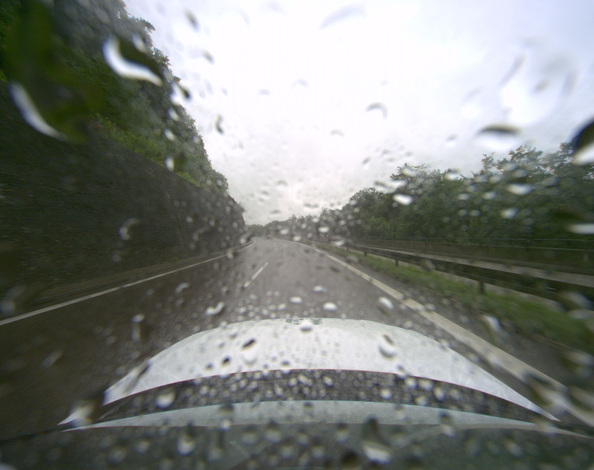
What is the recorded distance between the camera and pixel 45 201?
6.83m

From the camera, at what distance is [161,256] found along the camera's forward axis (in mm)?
11868

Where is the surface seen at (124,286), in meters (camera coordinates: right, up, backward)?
(-5.73, -1.67, -7.20)

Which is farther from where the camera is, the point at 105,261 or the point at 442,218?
the point at 442,218

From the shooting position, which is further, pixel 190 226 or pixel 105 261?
pixel 190 226

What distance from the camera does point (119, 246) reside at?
9155 mm

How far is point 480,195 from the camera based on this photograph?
20.2 metres

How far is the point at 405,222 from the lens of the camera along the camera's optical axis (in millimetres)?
31715

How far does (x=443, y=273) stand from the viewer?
6.56 m

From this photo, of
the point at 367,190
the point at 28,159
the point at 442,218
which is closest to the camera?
the point at 28,159

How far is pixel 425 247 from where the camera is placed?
19.3 m

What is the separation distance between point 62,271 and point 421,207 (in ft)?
110

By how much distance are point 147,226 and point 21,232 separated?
5.43 meters

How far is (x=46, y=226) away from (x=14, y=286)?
6.39 feet

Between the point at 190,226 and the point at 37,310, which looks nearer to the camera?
the point at 37,310

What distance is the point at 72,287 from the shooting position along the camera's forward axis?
260 inches

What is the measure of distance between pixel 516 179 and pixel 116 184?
34.3 m

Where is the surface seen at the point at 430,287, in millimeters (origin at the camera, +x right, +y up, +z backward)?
(3225, -1325, -5546)

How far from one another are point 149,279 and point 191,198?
1140 cm

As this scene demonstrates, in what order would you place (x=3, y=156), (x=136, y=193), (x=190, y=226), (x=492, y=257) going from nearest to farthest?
(x=3, y=156) → (x=136, y=193) → (x=492, y=257) → (x=190, y=226)

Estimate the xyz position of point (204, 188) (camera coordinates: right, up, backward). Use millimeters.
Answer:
(-10709, 4938, -24556)

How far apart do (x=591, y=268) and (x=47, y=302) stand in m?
17.9

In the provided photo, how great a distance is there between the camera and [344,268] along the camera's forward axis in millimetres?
9867
